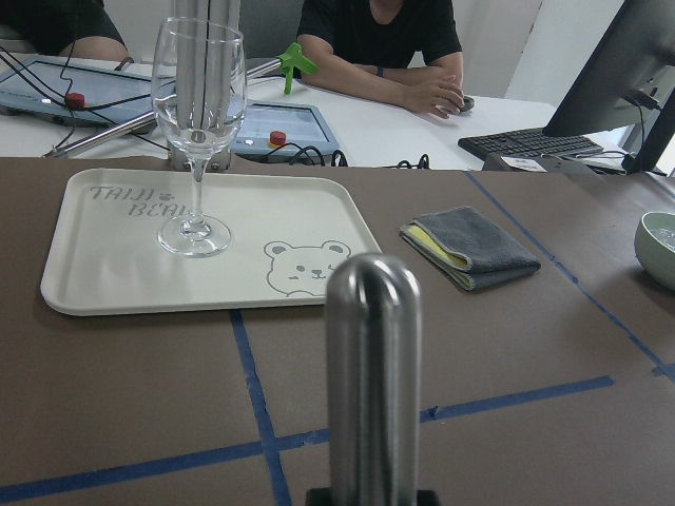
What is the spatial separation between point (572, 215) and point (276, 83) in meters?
0.805

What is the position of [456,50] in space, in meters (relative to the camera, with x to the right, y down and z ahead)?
(0.335, -0.585, 1.394)

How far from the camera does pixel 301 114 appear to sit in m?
1.046

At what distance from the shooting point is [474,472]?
0.341m

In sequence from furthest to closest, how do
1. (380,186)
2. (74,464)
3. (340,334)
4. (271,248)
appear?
(380,186) → (271,248) → (74,464) → (340,334)

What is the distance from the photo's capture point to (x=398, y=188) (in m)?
0.675

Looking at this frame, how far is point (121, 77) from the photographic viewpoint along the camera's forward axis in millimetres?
1004

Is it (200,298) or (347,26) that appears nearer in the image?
(200,298)

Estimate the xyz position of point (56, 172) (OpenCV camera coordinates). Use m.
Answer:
(-0.309, -0.092, 0.537)

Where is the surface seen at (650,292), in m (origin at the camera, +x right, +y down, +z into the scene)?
(0.372, 0.044, 0.583)

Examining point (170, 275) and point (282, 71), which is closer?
point (170, 275)

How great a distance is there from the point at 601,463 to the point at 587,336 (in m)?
0.152

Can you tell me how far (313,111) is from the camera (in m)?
1.059

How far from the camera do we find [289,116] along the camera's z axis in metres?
1.022

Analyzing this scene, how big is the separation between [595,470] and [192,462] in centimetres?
28.9

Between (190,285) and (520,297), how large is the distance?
33.7 centimetres

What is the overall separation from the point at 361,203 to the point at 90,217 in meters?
0.305

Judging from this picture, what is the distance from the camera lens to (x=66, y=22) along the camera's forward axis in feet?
3.872

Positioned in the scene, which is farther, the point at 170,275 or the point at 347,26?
the point at 347,26

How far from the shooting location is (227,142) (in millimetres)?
418

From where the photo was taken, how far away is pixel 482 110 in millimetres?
1410

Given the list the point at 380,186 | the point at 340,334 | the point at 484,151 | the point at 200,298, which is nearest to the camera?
the point at 340,334

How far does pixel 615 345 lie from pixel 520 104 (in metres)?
1.224
